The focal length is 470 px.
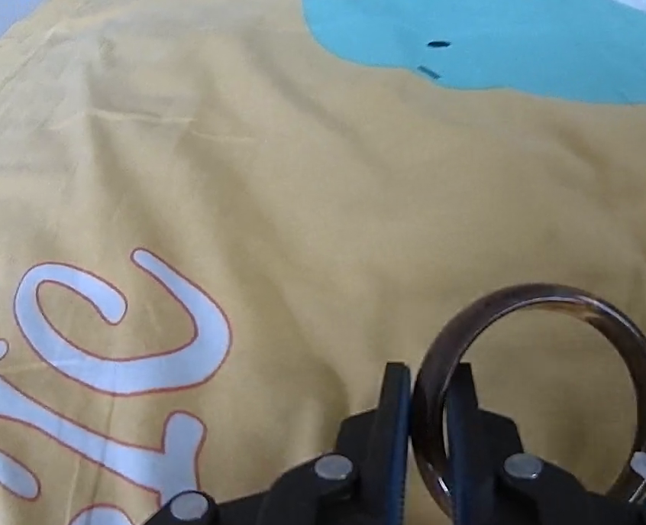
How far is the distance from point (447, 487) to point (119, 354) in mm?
123

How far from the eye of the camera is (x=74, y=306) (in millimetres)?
177

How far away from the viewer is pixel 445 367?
0.368 feet

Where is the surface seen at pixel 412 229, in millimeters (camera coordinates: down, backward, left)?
(-13, -177, -34)

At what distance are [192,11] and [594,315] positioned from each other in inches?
14.36

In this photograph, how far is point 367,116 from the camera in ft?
0.719

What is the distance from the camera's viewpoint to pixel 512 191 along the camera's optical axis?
17.7cm

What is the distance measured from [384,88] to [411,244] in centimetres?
10.2

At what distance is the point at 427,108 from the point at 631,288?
0.128 metres

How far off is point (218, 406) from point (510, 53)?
0.241 metres

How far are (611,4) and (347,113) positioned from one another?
10.01 inches

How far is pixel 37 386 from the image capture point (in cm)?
15.8

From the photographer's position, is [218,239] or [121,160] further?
[121,160]

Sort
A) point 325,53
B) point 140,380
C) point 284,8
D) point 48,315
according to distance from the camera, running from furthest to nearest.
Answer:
point 284,8 → point 325,53 → point 48,315 → point 140,380

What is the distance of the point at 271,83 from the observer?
0.813 ft

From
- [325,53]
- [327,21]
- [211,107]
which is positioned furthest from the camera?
[327,21]

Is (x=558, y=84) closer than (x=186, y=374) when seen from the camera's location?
No

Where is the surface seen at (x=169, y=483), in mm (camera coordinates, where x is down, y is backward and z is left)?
(69, -133, 53)

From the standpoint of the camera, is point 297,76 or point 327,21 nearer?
point 297,76

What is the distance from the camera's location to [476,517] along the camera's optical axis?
6.4 centimetres

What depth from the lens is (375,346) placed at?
15.4 cm

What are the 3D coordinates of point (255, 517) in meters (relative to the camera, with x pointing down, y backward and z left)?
(0.043, -0.072, 0.014)

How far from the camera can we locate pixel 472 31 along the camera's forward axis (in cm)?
26.0
